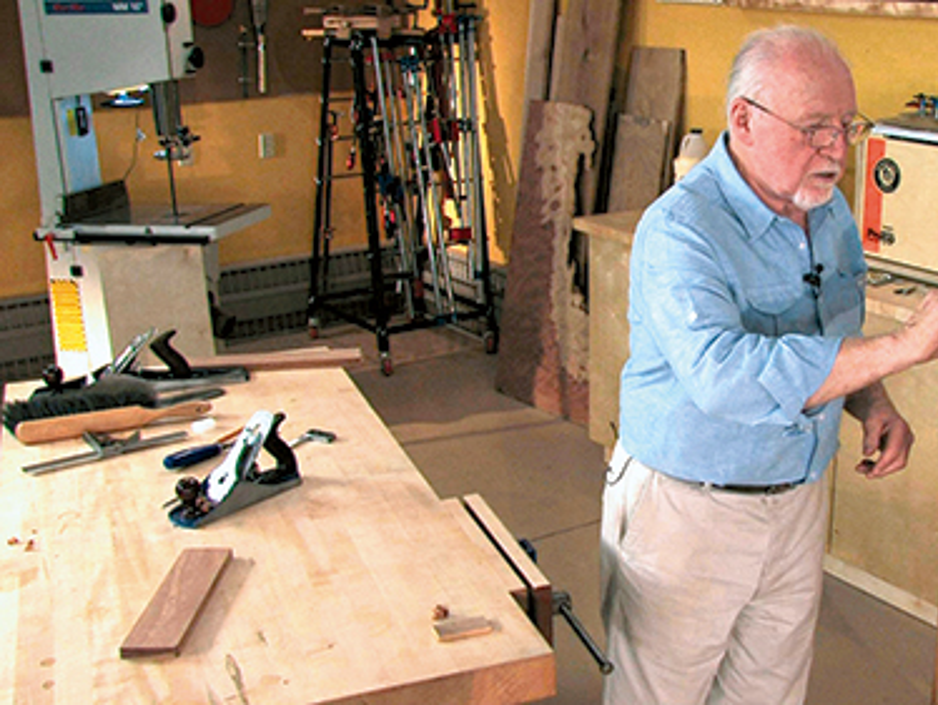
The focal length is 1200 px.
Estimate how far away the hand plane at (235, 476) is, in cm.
215.4
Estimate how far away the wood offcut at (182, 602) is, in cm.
179.0
